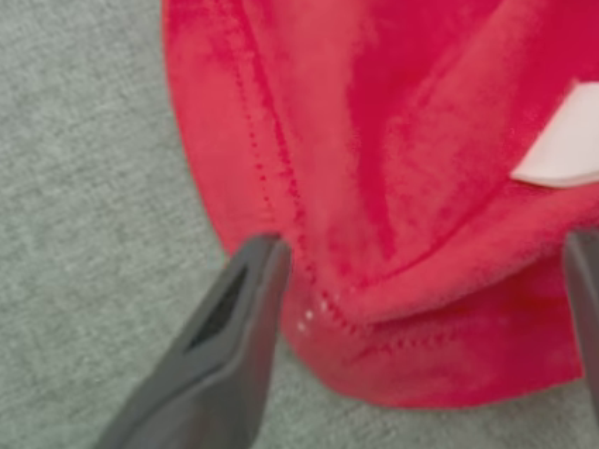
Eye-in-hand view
### If I drew a straight line from the red hem seen at (412, 338) to the spot at (229, 154), how long would it be? Use a full sentence.
From the red hem seen at (412, 338) to the spot at (229, 154) it is 0.045 meters.

### Taking the spot at (378, 310) as the closer one, how much farther is the spot at (229, 154)? Use a full sentence.
Depth-wise, the spot at (229, 154) exceeds the spot at (378, 310) by 0.020 meters.

### Out of the spot at (413, 441) and the spot at (264, 38), which is closer in? Use a full sentence.
Of the two, the spot at (413, 441) and the spot at (264, 38), the one nearest the camera is the spot at (413, 441).

### If you stretched a string from the spot at (264, 38) straight to the spot at (188, 34), how long would it be? Use a full sentence.
Going straight from the spot at (264, 38) to the spot at (188, 34) covers 0.015 meters.

### From the camera, how far is the red hem seen at (412, 338)? Use a full sentence.
The distance between the lens and the red hem seen at (412, 338) is 0.107 meters.

### Report the point-to-point distance between the spot at (2, 425) and the spot at (413, 441). Use a full sentence.
The distance from the spot at (2, 425) to the spot at (413, 441) is 0.063 meters.

### Looking from the camera, how much further away is the spot at (188, 34) than the spot at (190, 366)? Use a full sentence.
Measured from the camera, the spot at (188, 34) sits behind the spot at (190, 366) by 0.051 meters.

### Roughly how far is the spot at (378, 310) from the spot at (190, 366) in the actual scene? Use a full sentence.
Measured point to point, the spot at (378, 310) and the spot at (190, 366) are 0.032 meters apart.

